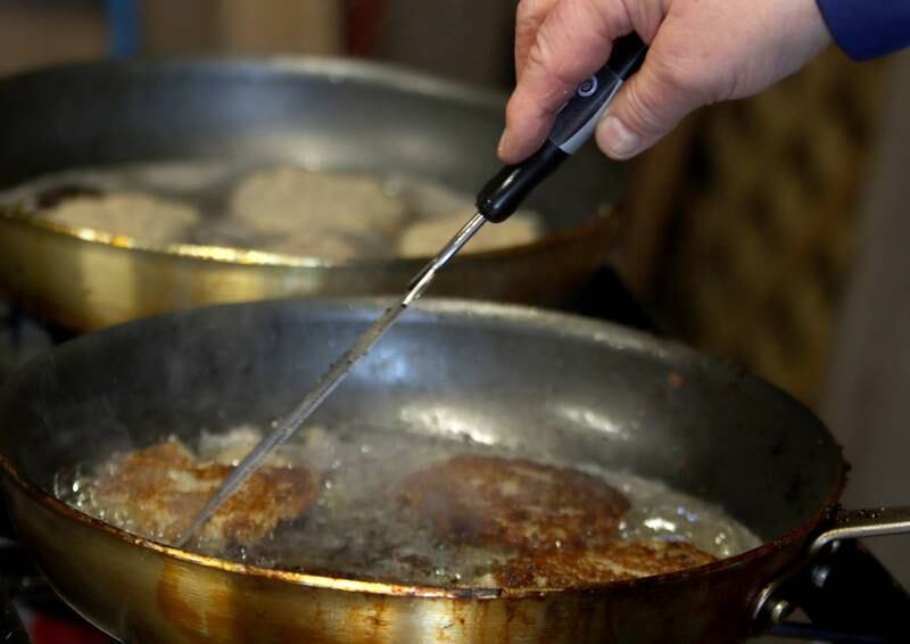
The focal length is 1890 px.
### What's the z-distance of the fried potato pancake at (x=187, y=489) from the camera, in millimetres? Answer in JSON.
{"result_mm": 697}

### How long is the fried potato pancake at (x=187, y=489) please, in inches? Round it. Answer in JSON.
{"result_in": 3}

